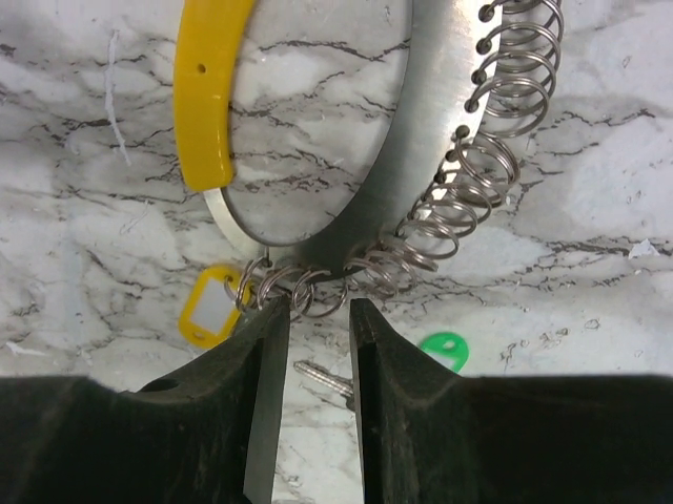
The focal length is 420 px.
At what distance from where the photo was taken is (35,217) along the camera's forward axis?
0.160 m

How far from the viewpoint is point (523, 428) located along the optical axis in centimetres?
3.2

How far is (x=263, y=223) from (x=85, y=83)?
0.239 ft

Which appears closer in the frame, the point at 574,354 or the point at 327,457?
the point at 574,354

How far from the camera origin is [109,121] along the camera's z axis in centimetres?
13.8

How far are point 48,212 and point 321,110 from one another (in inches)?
4.46

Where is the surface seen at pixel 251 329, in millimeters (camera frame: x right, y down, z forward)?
(-23, 20, 110)

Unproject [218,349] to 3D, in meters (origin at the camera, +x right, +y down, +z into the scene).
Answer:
(-0.028, 0.022, 0.095)

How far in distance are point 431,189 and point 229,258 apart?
0.082 metres

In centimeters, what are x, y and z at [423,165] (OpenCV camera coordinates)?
(2.9, -3.0, 14.0)

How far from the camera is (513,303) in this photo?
0.168 meters

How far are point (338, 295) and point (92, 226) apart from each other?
10.1cm

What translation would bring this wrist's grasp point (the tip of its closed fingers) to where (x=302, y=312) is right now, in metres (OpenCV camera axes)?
(-0.008, 0.006, 0.026)

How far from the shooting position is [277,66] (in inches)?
4.99

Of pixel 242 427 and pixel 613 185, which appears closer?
pixel 242 427

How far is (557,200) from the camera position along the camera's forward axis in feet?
0.472

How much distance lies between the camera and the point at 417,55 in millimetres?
123

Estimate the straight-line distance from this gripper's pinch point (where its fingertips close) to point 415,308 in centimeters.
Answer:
4.5

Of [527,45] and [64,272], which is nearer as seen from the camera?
[527,45]

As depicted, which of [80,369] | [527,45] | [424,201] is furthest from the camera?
[80,369]

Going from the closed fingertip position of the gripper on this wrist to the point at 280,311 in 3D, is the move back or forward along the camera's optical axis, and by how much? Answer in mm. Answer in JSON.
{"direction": "back", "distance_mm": 23}

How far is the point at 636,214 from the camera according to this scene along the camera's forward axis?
0.476 feet

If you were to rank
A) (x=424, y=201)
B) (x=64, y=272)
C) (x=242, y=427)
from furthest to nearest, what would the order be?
(x=64, y=272) → (x=424, y=201) → (x=242, y=427)

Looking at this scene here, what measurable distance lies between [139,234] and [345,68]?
100 mm

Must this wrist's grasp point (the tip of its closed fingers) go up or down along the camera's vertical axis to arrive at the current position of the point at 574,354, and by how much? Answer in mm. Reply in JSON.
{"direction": "down", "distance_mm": 26}

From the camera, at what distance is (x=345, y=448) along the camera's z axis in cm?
22.5

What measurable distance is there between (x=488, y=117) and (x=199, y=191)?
100mm
